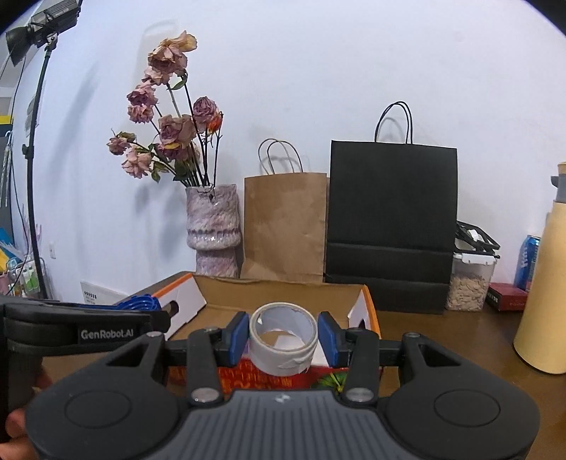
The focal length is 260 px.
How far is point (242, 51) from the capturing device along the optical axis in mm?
559

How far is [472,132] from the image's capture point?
1.461 feet

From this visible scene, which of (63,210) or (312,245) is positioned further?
(63,210)

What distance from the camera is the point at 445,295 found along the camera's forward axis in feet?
1.462

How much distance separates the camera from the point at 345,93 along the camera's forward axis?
52.0cm

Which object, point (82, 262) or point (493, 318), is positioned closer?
point (493, 318)

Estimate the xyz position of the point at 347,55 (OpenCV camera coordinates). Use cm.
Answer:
(15.3, -48.6, 48.9)

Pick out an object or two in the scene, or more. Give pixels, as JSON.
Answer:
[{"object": "yellow thermos", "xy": [541, 300]}, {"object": "clear container", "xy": [470, 283]}, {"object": "blue can", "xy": [529, 262]}, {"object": "cap", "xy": [139, 304]}]

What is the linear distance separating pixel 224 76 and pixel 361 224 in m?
0.551

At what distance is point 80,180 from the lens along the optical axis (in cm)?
88.8

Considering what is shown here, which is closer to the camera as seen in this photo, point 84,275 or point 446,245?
point 446,245

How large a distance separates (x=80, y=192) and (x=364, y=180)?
1.169 m

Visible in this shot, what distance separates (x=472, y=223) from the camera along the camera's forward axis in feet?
1.642

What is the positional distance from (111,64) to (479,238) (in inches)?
55.24

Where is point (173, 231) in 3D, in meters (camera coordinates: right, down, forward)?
(-0.344, -0.075, 0.764)

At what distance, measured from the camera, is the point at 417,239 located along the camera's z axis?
44.8cm

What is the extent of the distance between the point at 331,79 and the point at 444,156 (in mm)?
325

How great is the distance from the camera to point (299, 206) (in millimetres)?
556
